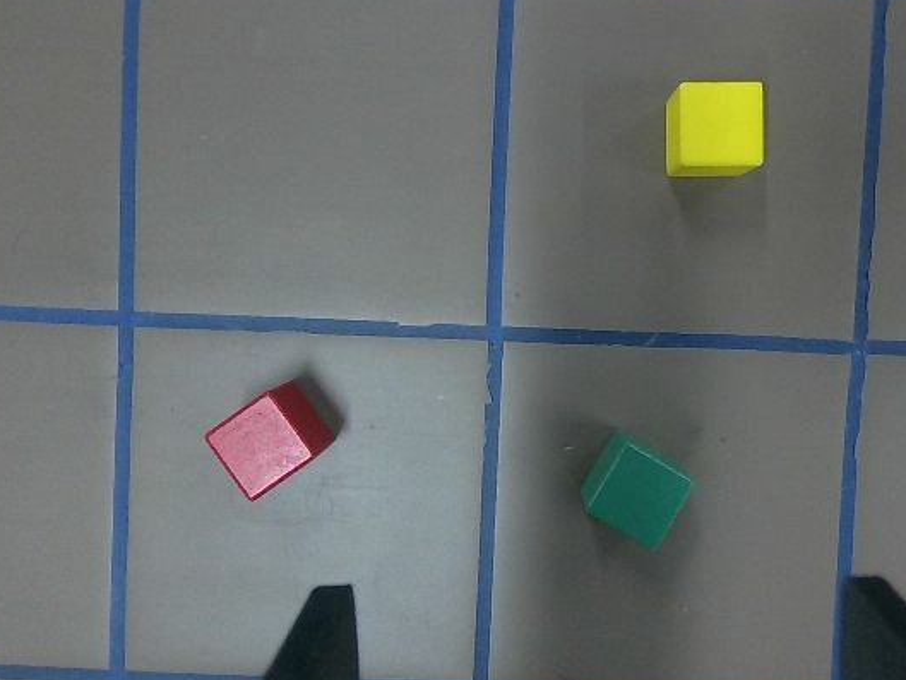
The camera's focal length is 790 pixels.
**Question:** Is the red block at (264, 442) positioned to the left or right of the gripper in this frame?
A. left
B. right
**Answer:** A. left

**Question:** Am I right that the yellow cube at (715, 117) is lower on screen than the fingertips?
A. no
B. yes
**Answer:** A. no

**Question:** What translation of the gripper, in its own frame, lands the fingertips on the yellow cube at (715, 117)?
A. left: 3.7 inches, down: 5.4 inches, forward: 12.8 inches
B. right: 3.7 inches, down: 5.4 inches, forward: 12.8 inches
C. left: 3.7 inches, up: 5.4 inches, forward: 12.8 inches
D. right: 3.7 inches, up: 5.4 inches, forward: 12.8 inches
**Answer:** D. right: 3.7 inches, up: 5.4 inches, forward: 12.8 inches

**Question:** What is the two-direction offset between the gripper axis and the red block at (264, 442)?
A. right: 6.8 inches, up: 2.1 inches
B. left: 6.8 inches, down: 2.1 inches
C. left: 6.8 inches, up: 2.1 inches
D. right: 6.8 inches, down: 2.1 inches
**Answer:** B. left: 6.8 inches, down: 2.1 inches

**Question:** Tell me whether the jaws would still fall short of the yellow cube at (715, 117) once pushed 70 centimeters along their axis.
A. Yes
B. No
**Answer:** B. No

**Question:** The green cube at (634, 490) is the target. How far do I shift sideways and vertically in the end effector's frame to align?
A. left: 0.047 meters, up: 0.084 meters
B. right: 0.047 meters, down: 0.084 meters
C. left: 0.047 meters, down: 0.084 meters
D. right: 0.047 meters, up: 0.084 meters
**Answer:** B. right: 0.047 meters, down: 0.084 meters

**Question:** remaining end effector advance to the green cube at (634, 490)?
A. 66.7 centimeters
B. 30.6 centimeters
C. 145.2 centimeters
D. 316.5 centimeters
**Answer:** B. 30.6 centimeters

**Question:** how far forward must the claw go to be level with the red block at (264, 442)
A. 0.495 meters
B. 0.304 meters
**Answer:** B. 0.304 meters

